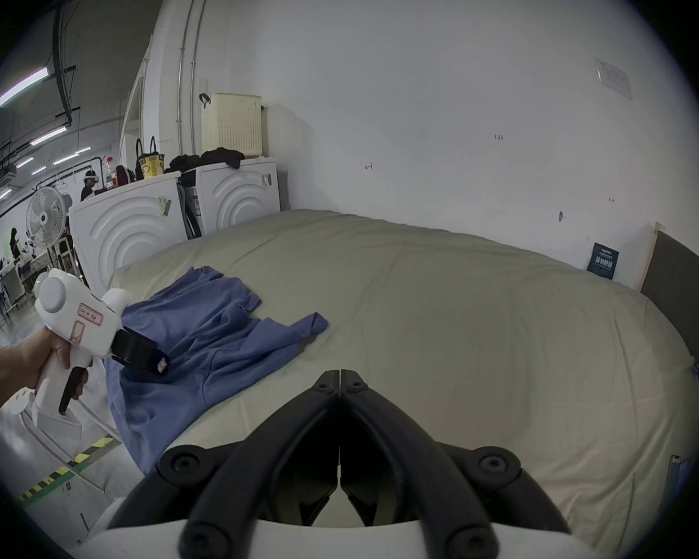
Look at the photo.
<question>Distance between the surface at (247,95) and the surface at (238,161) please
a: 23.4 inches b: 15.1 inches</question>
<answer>a</answer>
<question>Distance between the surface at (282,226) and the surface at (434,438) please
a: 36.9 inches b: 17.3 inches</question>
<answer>a</answer>
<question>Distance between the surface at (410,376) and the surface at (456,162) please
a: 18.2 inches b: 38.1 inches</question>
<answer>b</answer>
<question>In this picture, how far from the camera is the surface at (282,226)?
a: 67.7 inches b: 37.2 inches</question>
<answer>b</answer>
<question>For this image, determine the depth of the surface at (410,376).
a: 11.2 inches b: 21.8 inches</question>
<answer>a</answer>
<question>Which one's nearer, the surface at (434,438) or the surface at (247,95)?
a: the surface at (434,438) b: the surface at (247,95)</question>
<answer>a</answer>
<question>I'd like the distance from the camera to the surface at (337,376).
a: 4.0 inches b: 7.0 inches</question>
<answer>a</answer>
